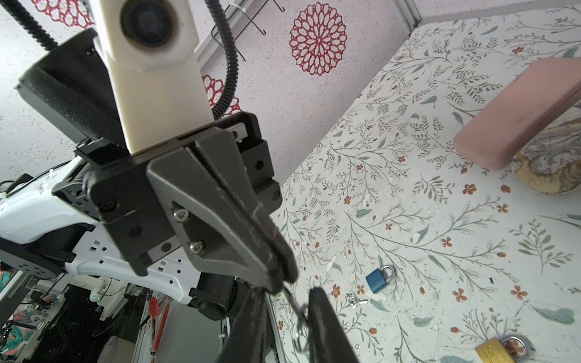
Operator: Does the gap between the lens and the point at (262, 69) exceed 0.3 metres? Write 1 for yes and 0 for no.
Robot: 1
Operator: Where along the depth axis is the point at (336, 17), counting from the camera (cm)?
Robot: about 64.2 centimetres
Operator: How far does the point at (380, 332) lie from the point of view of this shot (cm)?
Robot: about 34.3 centimetres
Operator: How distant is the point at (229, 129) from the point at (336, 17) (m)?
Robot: about 0.647 metres
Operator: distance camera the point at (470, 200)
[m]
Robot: about 0.343 metres
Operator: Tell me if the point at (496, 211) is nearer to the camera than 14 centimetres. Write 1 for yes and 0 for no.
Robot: 0
